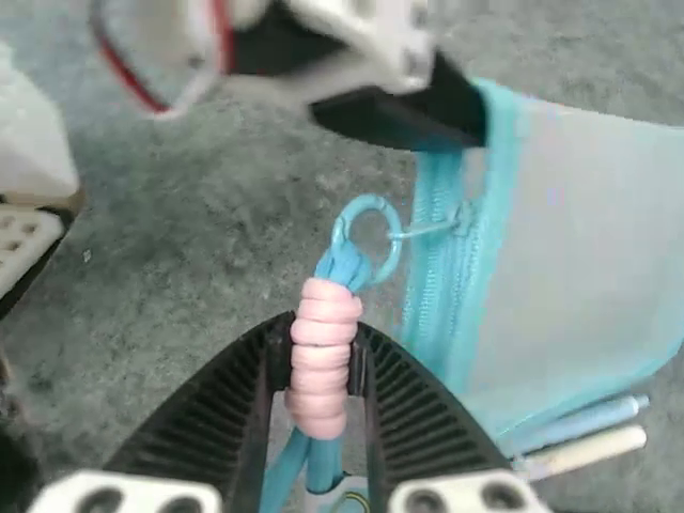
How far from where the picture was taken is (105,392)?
0.221m

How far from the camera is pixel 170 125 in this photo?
23.2 centimetres

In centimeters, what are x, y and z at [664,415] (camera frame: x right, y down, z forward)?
(18.3, 9.3, 28.3)

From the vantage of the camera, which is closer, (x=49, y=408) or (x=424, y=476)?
(x=424, y=476)

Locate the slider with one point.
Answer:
(463,219)

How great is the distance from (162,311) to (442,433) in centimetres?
17.4

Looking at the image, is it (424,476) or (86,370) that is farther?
(86,370)

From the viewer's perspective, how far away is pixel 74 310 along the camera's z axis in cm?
22.0

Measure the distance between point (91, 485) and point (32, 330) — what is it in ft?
0.587

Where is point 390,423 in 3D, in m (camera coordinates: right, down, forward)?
(0.007, 0.032, 0.094)

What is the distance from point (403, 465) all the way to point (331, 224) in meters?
0.172

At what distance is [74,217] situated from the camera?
218 mm

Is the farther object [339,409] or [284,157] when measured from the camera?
[284,157]

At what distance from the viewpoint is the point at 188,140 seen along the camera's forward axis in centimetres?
23.4

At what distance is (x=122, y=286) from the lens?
22.4 centimetres

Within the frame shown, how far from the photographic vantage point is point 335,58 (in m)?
0.094

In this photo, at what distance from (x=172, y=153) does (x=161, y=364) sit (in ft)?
0.330

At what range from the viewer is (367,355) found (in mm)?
117
